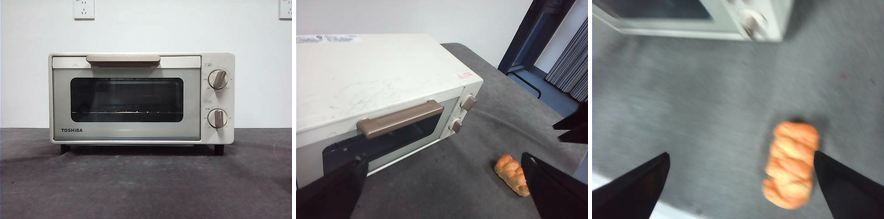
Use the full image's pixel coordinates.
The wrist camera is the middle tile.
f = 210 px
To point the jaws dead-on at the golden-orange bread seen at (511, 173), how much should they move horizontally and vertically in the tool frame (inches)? 6.2 to the right / 9.9 down
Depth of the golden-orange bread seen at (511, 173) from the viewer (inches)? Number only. 19.8
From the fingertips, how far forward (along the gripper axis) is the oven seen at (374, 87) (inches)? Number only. 7.7
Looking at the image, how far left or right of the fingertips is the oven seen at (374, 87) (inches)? 4.2 to the left
